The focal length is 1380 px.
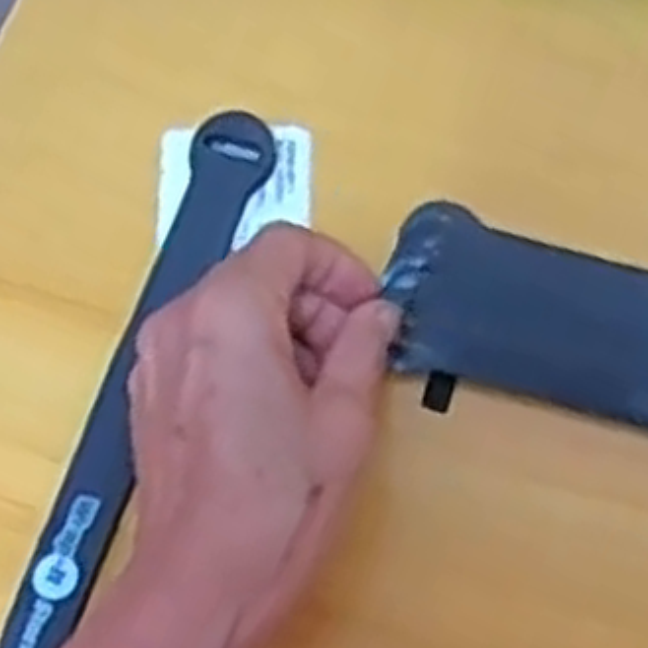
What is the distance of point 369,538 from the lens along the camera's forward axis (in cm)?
43.0

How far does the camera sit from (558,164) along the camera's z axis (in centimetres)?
45.9

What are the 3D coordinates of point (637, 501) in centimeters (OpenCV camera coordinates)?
(9.6, 5.4, 41.7)

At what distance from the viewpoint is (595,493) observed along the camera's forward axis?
1.379 feet

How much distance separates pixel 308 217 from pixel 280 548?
0.14 m

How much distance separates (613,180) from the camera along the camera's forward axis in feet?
1.49

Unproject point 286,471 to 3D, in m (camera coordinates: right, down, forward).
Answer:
(-0.009, 0.038, 0.360)

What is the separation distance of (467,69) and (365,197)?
0.215 feet

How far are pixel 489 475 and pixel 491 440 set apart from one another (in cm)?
1.1

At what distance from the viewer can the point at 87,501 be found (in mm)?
416

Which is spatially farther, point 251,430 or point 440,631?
point 440,631

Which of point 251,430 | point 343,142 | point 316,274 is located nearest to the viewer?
point 251,430

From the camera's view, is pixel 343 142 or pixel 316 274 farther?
pixel 343 142

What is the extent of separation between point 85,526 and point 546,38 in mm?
228

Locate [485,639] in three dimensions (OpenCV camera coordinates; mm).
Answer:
(50, 97, 426)

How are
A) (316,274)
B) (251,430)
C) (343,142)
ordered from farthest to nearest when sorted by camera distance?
(343,142) > (316,274) > (251,430)

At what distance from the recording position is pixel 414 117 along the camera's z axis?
475 millimetres

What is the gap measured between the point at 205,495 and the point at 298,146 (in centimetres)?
14.9

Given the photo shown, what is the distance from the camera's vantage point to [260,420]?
14.19 inches

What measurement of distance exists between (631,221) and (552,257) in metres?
0.03

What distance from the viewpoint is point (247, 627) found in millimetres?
351

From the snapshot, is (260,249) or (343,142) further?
(343,142)

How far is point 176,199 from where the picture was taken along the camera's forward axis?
458 millimetres
